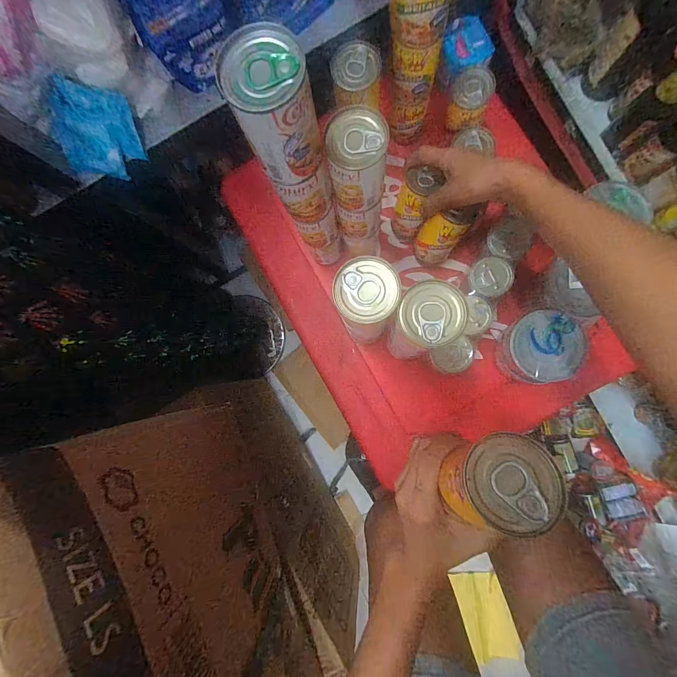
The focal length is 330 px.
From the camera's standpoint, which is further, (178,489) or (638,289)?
(178,489)

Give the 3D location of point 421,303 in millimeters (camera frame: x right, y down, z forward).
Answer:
(65, -27, 258)

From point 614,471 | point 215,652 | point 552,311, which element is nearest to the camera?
point 215,652

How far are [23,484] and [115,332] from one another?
0.681 feet

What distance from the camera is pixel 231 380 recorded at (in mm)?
728

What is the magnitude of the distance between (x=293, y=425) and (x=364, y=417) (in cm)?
55.2

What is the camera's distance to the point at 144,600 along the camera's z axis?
27.0cm

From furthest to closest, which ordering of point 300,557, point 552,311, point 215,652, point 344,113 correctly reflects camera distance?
point 300,557, point 552,311, point 215,652, point 344,113

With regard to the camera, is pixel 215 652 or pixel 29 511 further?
pixel 215 652

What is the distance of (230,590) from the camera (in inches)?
14.89

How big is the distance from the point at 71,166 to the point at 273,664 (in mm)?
695

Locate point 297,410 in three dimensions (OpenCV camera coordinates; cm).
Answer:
(-12.3, 21.8, 100.0)

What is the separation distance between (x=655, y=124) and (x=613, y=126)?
0.211ft

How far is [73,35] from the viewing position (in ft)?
1.092

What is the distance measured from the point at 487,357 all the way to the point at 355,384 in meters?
0.196

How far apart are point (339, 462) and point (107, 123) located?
2.909 feet

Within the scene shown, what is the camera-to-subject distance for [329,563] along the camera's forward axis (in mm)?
686

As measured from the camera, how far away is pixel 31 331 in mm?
296

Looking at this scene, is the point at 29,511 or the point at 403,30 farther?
the point at 403,30

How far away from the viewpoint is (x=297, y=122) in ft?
0.680

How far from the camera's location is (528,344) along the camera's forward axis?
1.311ft

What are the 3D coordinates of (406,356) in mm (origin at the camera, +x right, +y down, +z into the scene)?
(100, 27, 486)

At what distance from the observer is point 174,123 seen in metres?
0.482
